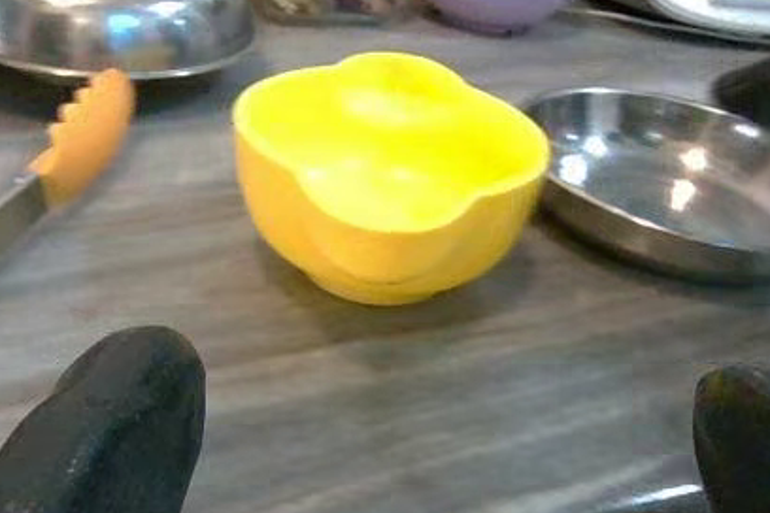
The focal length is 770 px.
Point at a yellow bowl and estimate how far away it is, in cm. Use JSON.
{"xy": [393, 165], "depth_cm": 29.8}
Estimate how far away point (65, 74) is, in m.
0.331
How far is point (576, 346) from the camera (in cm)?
26.3
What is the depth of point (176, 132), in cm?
35.1
